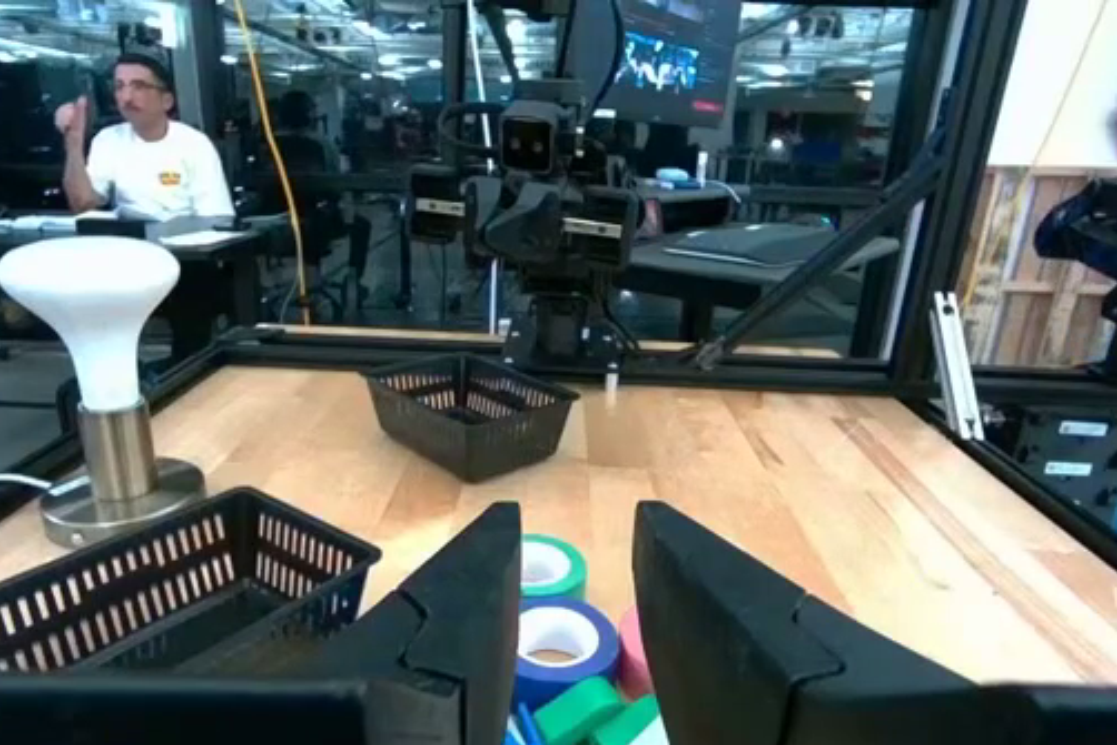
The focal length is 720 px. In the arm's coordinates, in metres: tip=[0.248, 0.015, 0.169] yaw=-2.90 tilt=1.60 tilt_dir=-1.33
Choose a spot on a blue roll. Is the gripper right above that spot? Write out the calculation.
Blue roll: pixel (568, 626)
Spot straight below the gripper: below the picture
Gap right in the picture ~ 0.027 m
Gap up in the picture ~ 0.205 m
Picture right, in the arm's axes = (cos(yaw), sin(yaw)) = (cos(-2.90), sin(-2.90)) = (-0.971, -0.239)
Picture up, in the arm's axes = (-sin(yaw), cos(yaw)) = (0.239, -0.971)
Move = gap right * picture right + gap up * picture up = 0.027 * (-0.971, -0.239) + 0.205 * (0.239, -0.971) = (0.023, -0.206) m
Goal = tip + move = (0.248, 0.015) + (0.023, -0.206) = (0.271, -0.191) m
Distance to move = sqrt(0.023**2 + (-0.206)**2) = 0.207 m
Lined up (within 0.02 m)? 0.207 >= 0.02, so no
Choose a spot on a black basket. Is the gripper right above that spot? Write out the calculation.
Black basket: pixel (236, 579)
Spot straight below the gripper: below the picture
Gap right in the picture ~ -0.154 m
Gap up in the picture ~ 0.252 m
Picture right, in the arm's axes = (cos(yaw), sin(yaw)) = (cos(-2.90), sin(-2.90)) = (-0.971, -0.239)
Picture up, in the arm's axes = (-sin(yaw), cos(yaw)) = (0.239, -0.971)
Move = gap right * picture right + gap up * picture up = -0.154 * (-0.971, -0.239) + 0.252 * (0.239, -0.971) = (0.210, -0.208) m
Goal = tip + move = (0.248, 0.015) + (0.210, -0.208) = (0.458, -0.193) m
Distance to move = sqrt(0.210**2 + (-0.208)**2) = 0.296 m
Lined up (within 0.02 m)? 0.296 >= 0.02, so no
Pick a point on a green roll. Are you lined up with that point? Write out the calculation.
Green roll: pixel (552, 563)
Spot straight below the gripper: below the picture
Gap right in the picture ~ 0.022 m
Gap up in the picture ~ 0.252 m
Picture right, in the arm's axes = (cos(yaw), sin(yaw)) = (cos(-2.90), sin(-2.90)) = (-0.971, -0.239)
Picture up, in the arm's axes = (-sin(yaw), cos(yaw)) = (0.239, -0.971)
Move = gap right * picture right + gap up * picture up = 0.022 * (-0.971, -0.239) + 0.252 * (0.239, -0.971) = (0.039, -0.250) m
Goal = tip + move = (0.248, 0.015) + (0.039, -0.250) = (0.287, -0.235) m
Distance to move = sqrt(0.039**2 + (-0.250)**2) = 0.253 m
Lined up (within 0.02 m)? 0.253 >= 0.02, so no
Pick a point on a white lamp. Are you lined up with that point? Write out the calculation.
White lamp: pixel (92, 281)
Spot straight below the gripper: below the picture
Gap right in the picture ~ -0.241 m
Gap up in the picture ~ 0.300 m
Picture right, in the arm's axes = (cos(yaw), sin(yaw)) = (cos(-2.90), sin(-2.90)) = (-0.971, -0.239)
Picture up, in the arm's axes = (-sin(yaw), cos(yaw)) = (0.239, -0.971)
Move = gap right * picture right + gap up * picture up = -0.241 * (-0.971, -0.239) + 0.300 * (0.239, -0.971) = (0.306, -0.234) m
Goal = tip + move = (0.248, 0.015) + (0.306, -0.234) = (0.554, -0.219) m
Distance to move = sqrt(0.306**2 + (-0.234)**2) = 0.385 m
Lined up (within 0.02 m)? 0.385 >= 0.02, so no
